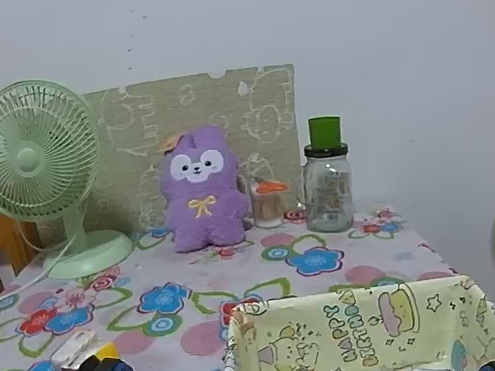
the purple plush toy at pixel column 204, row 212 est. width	13 cm
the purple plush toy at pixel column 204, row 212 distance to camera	67 cm
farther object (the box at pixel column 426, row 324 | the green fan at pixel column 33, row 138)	the green fan
